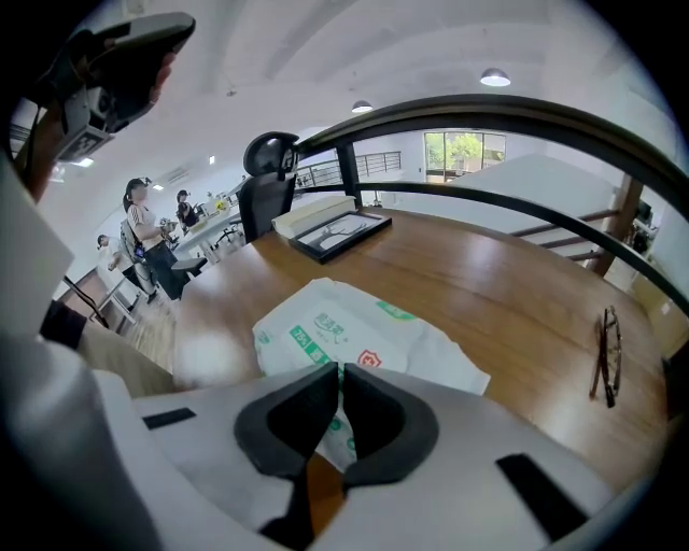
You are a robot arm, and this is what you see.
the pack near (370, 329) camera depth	127 millimeters
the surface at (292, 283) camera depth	257 millimeters
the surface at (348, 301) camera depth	153 millimeters
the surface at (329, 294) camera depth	165 millimeters
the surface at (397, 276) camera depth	218 millimeters
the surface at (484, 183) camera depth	1082 millimeters
